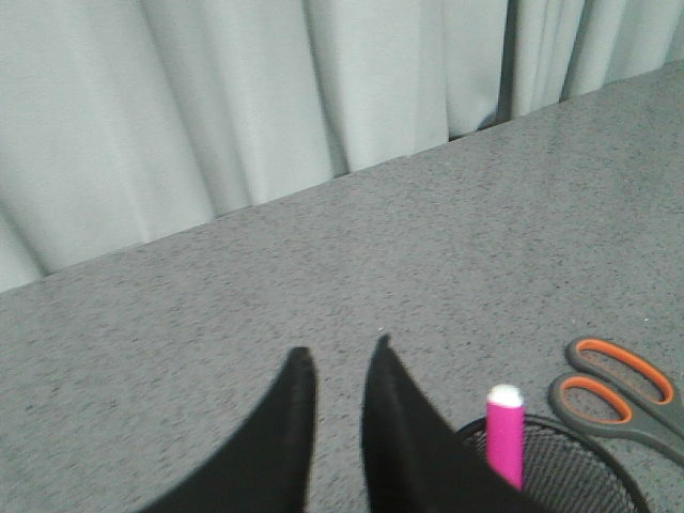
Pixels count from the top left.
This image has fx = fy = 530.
### What's the distance to the bin at (583, 470) from the camera position? Measure in mm.
237

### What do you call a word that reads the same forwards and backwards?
A word that reads the same in both directions is called a palindrome.

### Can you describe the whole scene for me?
A speckled grey surface stretches across the view, with pale curtains hanging behind it. At the lower right, a pair of grey and orange scissors lies beside a black mesh holder with a bright pink, white-ended object at it. Blurry dark gripper fingers show at the bottom of the view.

### What's the distance from my viewpoint to the scissors at (649, 420)? Measure in mm.
337

### How far is the scissors at (649, 420) located from the surface at (33, 98)? Measure in mm.
476

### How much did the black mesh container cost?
I can't tell what it cost, because nothing in the photo shows a price.

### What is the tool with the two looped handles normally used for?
It is normally used for cutting things such as paper, string or tape.

